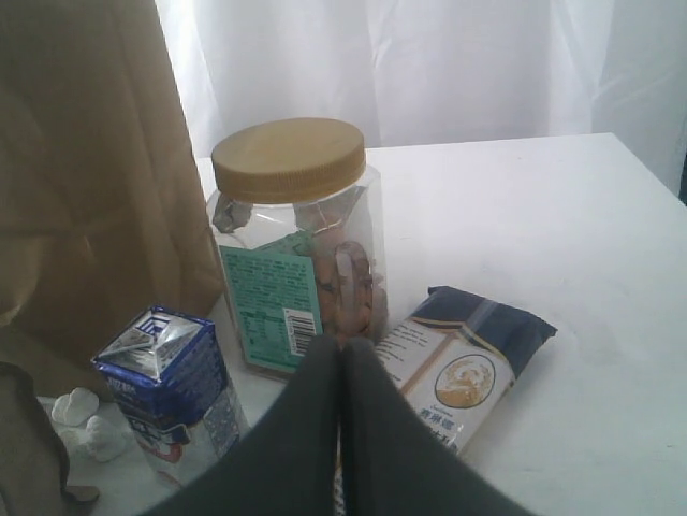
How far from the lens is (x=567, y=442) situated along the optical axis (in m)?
0.32

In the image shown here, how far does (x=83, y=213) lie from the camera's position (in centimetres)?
32.3

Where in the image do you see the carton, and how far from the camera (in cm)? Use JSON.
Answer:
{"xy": [167, 382], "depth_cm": 25.5}

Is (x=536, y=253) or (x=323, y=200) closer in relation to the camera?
(x=323, y=200)

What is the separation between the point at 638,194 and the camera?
0.57 metres

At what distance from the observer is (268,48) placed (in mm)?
781

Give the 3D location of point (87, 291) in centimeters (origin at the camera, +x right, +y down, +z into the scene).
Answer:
(-16.7, 3.7, 34.9)

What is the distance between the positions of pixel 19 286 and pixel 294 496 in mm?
352

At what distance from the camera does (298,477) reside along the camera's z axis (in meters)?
0.07

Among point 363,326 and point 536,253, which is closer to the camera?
point 363,326

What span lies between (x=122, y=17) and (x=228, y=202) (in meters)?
0.12

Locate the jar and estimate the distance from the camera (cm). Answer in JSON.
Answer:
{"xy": [294, 235], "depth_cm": 32.1}

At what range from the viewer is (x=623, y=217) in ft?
1.74

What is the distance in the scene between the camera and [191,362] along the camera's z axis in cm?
26.7

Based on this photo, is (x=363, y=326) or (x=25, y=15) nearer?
(x=25, y=15)

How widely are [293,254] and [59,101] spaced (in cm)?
15.3

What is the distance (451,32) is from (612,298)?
0.47 meters

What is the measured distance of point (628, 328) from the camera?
15.54 inches

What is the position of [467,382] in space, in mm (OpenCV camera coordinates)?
(78, 91, 331)
